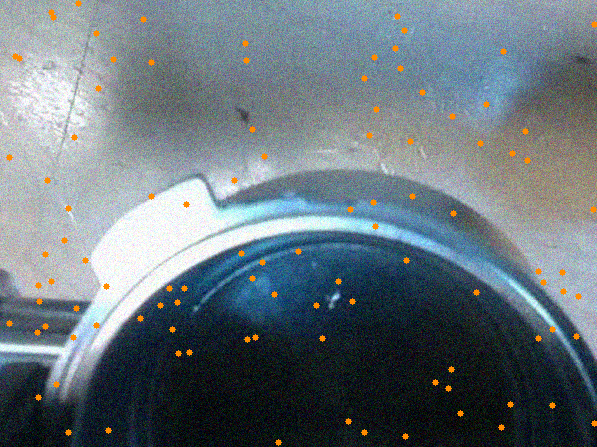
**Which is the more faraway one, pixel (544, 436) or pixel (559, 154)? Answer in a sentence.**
Between pixel (544, 436) and pixel (559, 154), the object deeper in the scene is pixel (559, 154).

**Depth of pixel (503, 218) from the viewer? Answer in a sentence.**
Seen from the camera, pixel (503, 218) lies at a depth of 0.289 m.

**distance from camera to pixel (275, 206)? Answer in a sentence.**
In camera coordinates, pixel (275, 206) has a depth of 0.103 m.

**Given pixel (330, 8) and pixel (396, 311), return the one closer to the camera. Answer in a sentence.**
Measured from the camera, the closer of pixel (330, 8) and pixel (396, 311) is pixel (396, 311).

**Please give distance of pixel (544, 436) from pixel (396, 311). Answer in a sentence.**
Between pixel (544, 436) and pixel (396, 311), the distance is 0.021 m.

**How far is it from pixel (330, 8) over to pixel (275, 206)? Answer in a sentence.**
The Euclidean distance from pixel (330, 8) to pixel (275, 206) measures 0.202 m.

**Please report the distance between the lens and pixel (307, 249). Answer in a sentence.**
Pixel (307, 249) sits 0.116 m from the camera.

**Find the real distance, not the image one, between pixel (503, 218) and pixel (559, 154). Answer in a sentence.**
In the real scene, pixel (503, 218) and pixel (559, 154) are separated by 0.024 m, point to point.

